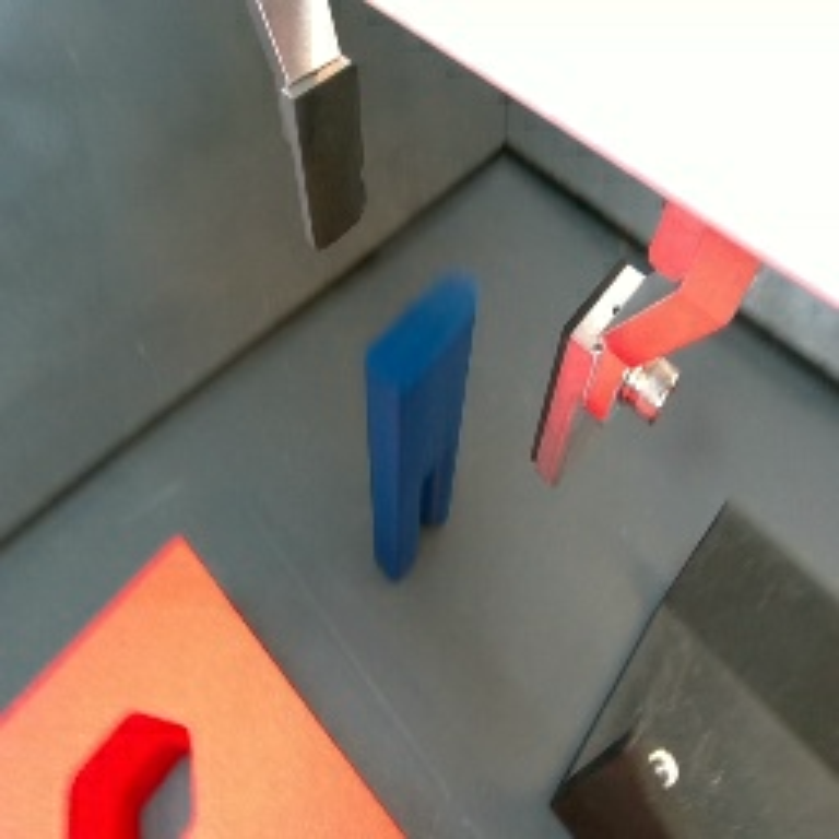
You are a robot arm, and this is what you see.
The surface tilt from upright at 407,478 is 1 degree.
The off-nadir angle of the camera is 37 degrees.
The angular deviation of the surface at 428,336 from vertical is 87 degrees.
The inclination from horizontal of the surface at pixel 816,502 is 0 degrees.
